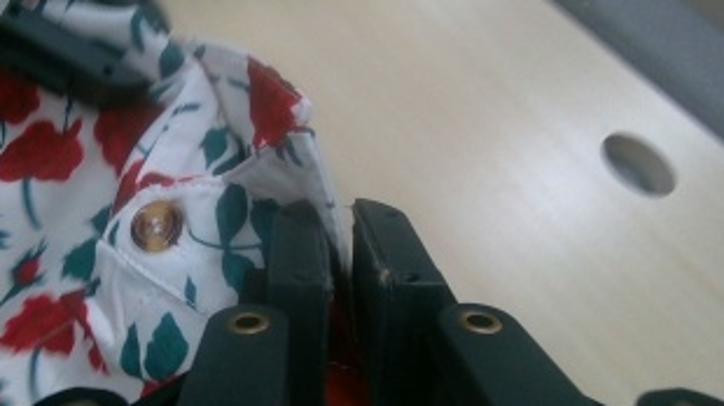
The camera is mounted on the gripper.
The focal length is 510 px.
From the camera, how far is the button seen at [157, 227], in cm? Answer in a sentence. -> Relative to the camera, the button seen at [157, 227] sits at a depth of 13.1 cm.
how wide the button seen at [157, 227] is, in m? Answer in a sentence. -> The width across the button seen at [157, 227] works out to 0.014 m.
